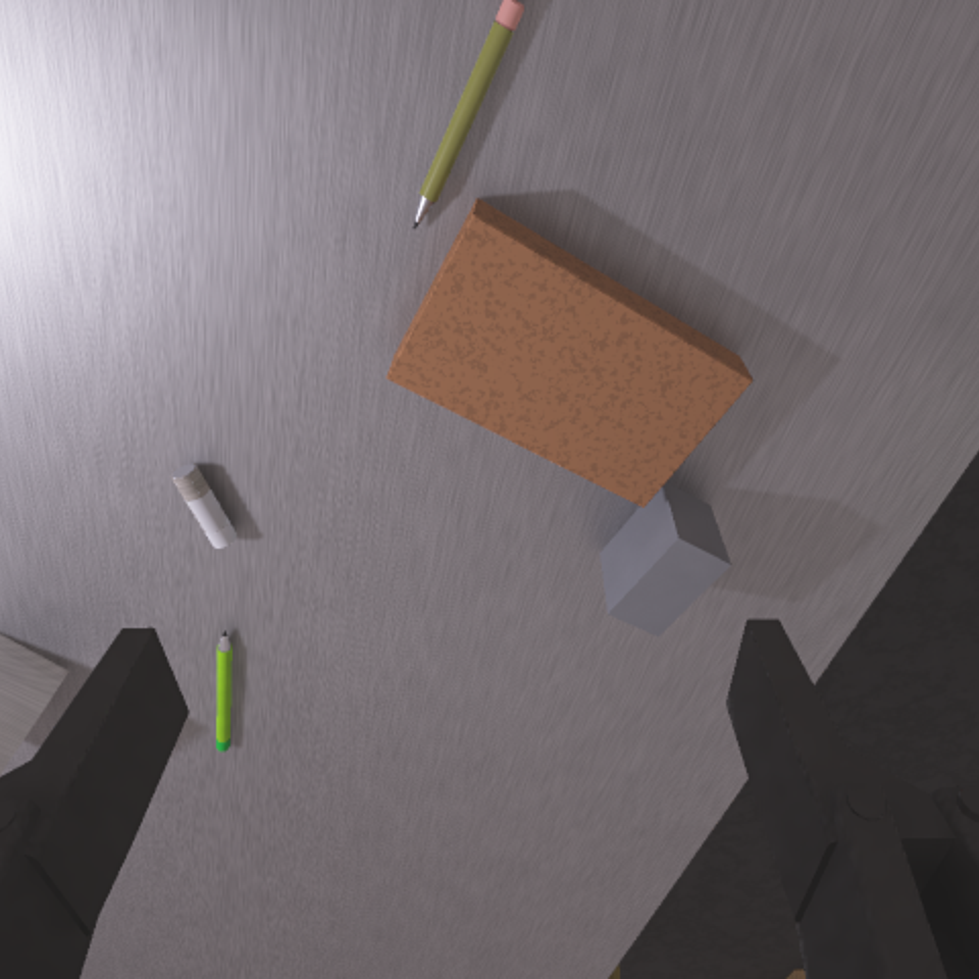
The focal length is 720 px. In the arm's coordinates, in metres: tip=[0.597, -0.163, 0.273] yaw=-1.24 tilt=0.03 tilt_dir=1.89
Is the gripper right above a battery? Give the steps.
Battery: pixel (204, 504)
Where the gripper would land: (496, 277)
Error right in the image ≈ -0.164 m
Error up in the image ≈ -0.131 m
Image right, in the arm's axes = (cos(yaw), sin(yaw)) = (cos(-1.24), sin(-1.24)) = (0.325, -0.946)
Image up, in the arm's axes = (-sin(yaw), cos(yaw)) = (0.946, 0.325)
Move = error right × image right + error up × image up = -0.164 × (0.325, -0.946) + (-0.131) × (0.946, 0.325) = (-0.177, 0.113) m
Goal = tip + move = (0.597, -0.163) + (-0.177, 0.113) = (0.420, -0.050) m
Distance to move = √((-0.177)² + 0.113²) = 0.210 m
Lined up (within 0.02 m)? 0.210 ≥ 0.02, so no
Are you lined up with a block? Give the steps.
Block: pixel (661, 559)
Where the gripper would land: (496, 277)
Error right in the image ≈ 0.082 m
Error up in the image ≈ -0.138 m
Image right, in the arm's axes = (cos(yaw), sin(yaw)) = (cos(-1.24), sin(-1.24)) = (0.325, -0.946)
Image up, in the arm's axes = (-sin(yaw), cos(yaw)) = (0.946, 0.325)
Move = error right × image right + error up × image up = 0.082 × (0.325, -0.946) + (-0.138) × (0.946, 0.325) = (-0.104, -0.122) m
Goal = tip + move = (0.597, -0.163) + (-0.104, -0.122) = (0.493, -0.285) m
Distance to move = √((-0.104)² + (-0.122)²) = 0.160 m
Lined up (within 0.02 m)? 0.160 ≥ 0.02, so no
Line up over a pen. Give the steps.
Pen: pixel (470, 105)
Where the gripper would land: (496, 277)
Error right in the image ≈ -0.009 m
Error up in the image ≈ 0.063 m
Image right, in the arm's axes = (cos(yaw), sin(yaw)) = (cos(-1.24), sin(-1.24)) = (0.325, -0.946)
Image up, in the arm's axes = (-sin(yaw), cos(yaw)) = (0.946, 0.325)
Move = error right × image right + error up × image up = -0.009 × (0.325, -0.946) + 0.063 × (0.946, 0.325) = (0.057, 0.029) m
Goal = tip + move = (0.597, -0.163) + (0.057, 0.029) = (0.654, -0.134) m
Distance to move = √(0.057² + 0.029²) = 0.064 m
Lined up before the move (within 0.02 m)? 0.064 ≥ 0.02, so no
